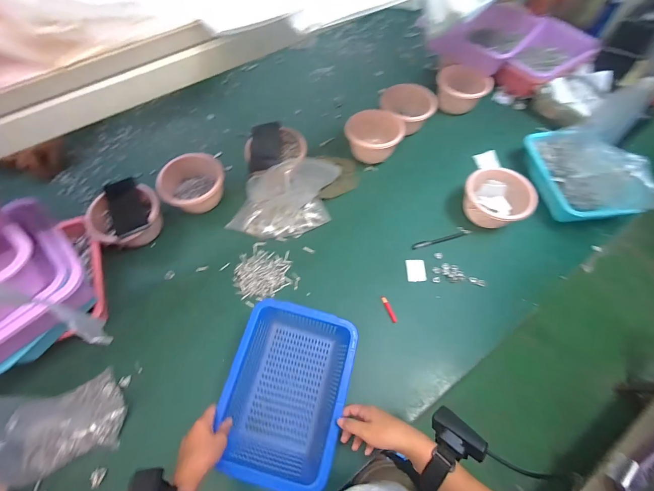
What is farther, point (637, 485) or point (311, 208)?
point (637, 485)

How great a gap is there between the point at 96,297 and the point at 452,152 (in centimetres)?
95.9

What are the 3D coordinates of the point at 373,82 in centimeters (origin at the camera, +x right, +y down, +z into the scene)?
(16.1, -57.0, 103.3)

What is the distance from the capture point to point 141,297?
66.1 centimetres

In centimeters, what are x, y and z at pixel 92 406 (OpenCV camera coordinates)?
(-41.5, 28.5, 52.3)

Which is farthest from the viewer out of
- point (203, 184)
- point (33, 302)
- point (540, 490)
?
point (540, 490)

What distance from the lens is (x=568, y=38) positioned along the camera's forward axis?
901 millimetres

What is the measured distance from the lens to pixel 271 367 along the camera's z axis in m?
0.567

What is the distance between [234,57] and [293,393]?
54.8cm

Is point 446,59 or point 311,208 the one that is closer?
point 311,208

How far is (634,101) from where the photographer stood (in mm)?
741

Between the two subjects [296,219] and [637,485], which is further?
[637,485]

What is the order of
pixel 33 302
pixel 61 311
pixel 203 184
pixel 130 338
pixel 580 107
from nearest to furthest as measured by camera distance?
pixel 61 311, pixel 33 302, pixel 130 338, pixel 203 184, pixel 580 107

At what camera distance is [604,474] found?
0.894 meters

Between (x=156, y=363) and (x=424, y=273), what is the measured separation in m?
0.600

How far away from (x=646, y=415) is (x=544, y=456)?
429 millimetres

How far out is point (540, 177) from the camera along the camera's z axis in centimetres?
74.6

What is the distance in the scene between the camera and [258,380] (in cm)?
55.4

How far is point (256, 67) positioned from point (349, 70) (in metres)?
0.319

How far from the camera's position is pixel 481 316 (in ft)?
2.128

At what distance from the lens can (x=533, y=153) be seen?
2.477 feet

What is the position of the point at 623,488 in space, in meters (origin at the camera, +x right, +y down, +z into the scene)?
(0.847, 0.693, 0.844)

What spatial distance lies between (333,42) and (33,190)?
1.041 metres
